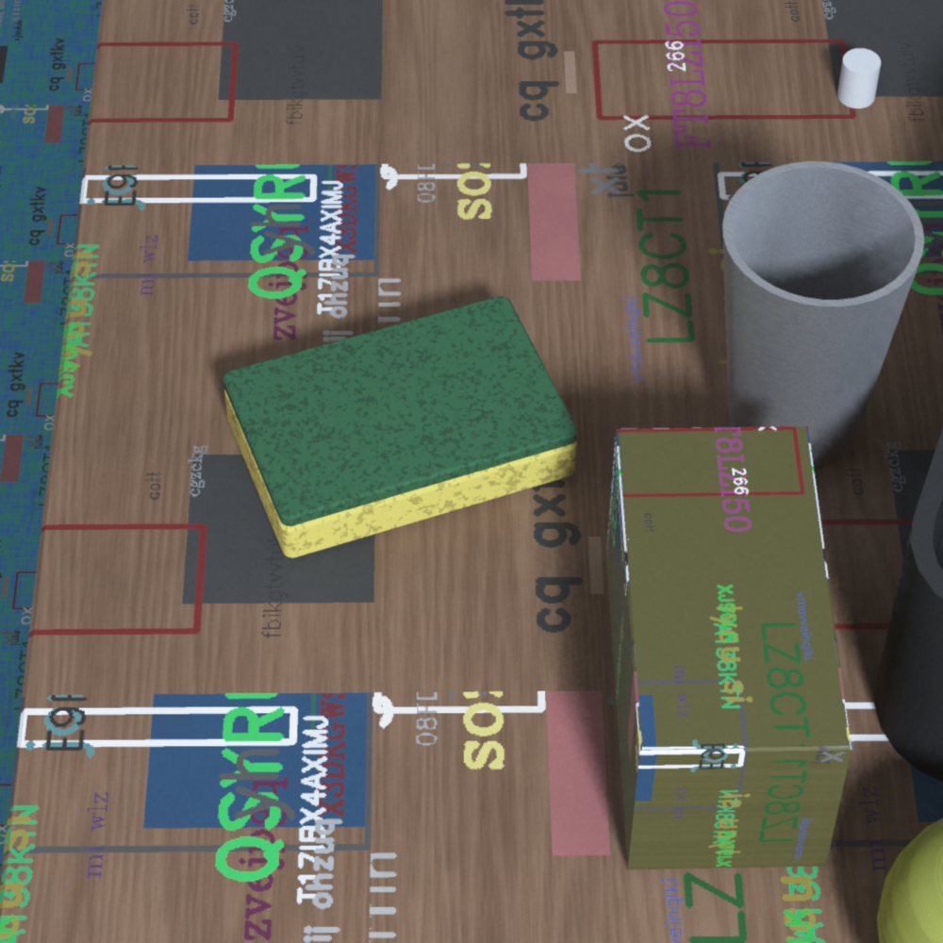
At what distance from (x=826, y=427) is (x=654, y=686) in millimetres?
160

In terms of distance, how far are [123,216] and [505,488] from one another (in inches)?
7.93

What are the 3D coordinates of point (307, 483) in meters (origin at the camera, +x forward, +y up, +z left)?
(0.888, -0.004, 0.056)

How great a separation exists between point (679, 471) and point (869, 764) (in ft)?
0.38

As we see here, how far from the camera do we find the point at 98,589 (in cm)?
89.0

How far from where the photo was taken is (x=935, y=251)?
991 millimetres

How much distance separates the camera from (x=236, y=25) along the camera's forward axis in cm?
106.9

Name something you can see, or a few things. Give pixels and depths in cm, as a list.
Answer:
- cup [822,257]: 90.8 cm
- sponge [399,425]: 90.4 cm

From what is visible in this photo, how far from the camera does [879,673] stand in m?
0.86

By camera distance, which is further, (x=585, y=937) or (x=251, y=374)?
(x=251, y=374)

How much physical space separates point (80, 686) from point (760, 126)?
36.4 cm

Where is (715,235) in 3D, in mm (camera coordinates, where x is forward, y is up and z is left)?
(996, 91, -94)

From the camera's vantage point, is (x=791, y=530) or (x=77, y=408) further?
(x=77, y=408)

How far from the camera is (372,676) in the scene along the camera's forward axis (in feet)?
2.85

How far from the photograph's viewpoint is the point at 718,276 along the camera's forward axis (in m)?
0.98

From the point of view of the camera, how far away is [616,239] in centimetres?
99.4

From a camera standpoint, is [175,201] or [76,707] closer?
[76,707]

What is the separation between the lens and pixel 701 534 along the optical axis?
818 millimetres
